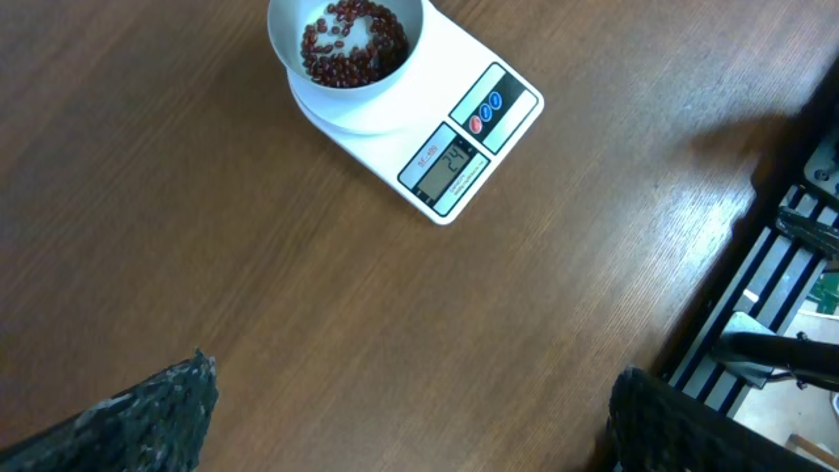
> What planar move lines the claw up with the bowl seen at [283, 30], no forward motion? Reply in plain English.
Before approaching the bowl, the arm must first move 11 centimeters to the left and 7 centimeters up.
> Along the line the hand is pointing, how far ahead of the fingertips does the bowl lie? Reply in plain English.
Projected onto the approach axis, the distance from the fingertips to the bowl comes to 31 centimeters.
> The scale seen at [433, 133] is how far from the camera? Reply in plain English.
The depth at the scale is 38 centimeters.
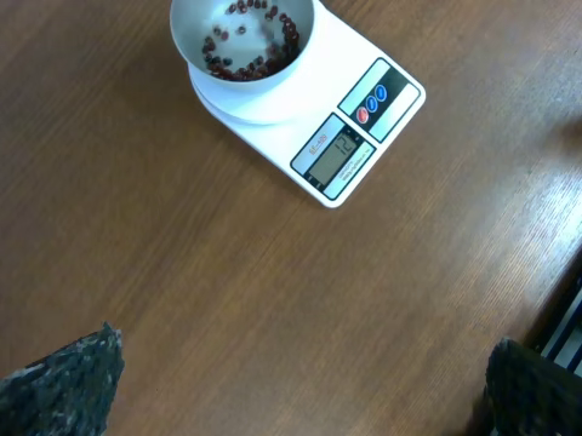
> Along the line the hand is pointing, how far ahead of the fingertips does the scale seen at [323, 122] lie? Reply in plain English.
Projected onto the approach axis, the distance from the fingertips to the scale comes to 31 centimeters.
